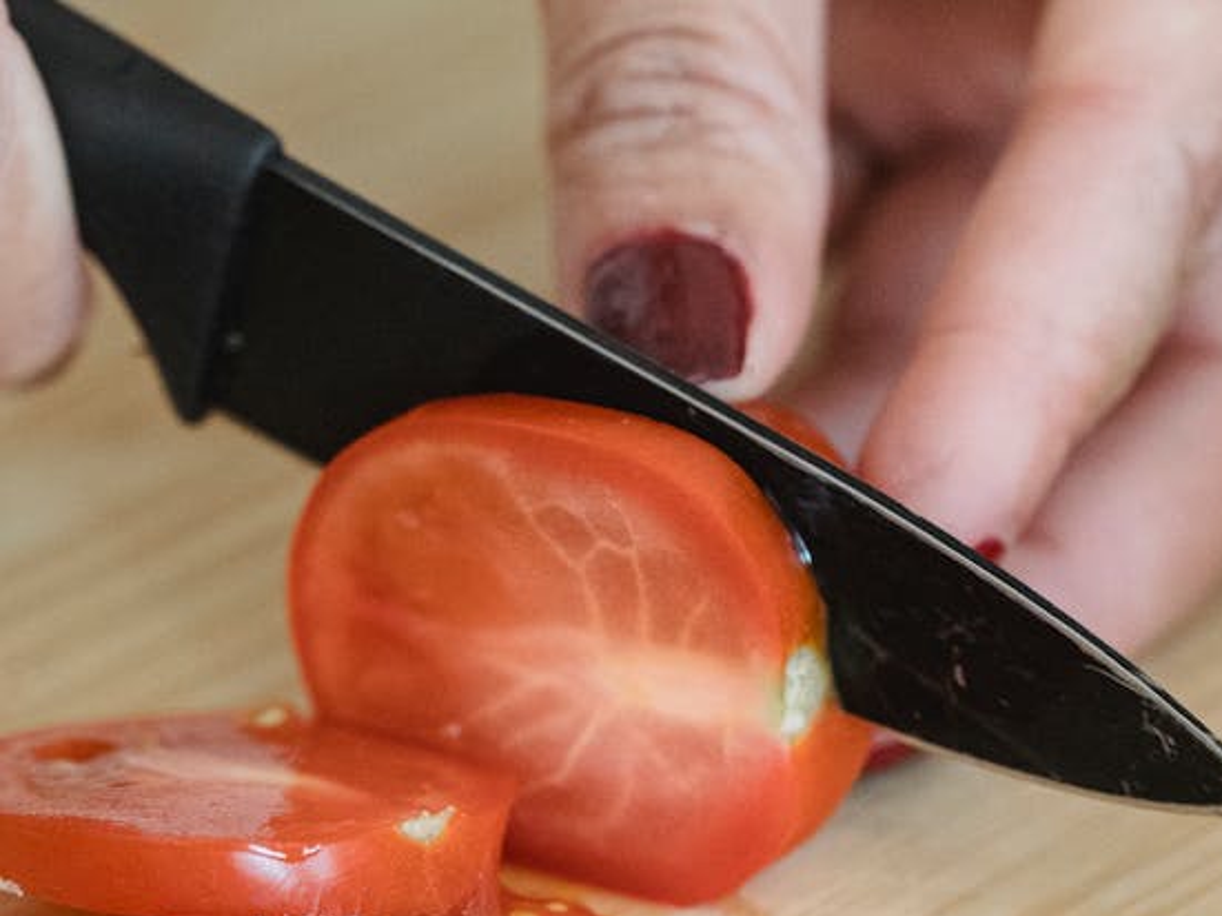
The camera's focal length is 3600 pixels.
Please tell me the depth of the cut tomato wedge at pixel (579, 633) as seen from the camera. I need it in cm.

Approximately 29.8 centimeters.

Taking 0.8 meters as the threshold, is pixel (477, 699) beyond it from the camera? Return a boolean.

False

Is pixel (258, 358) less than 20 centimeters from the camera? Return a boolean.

False

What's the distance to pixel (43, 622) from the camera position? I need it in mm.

Approximately 340 millimeters.

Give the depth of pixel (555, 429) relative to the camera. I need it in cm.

Approximately 28.9 centimeters.

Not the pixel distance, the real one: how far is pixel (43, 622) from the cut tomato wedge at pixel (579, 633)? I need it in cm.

Approximately 6.8 centimeters.

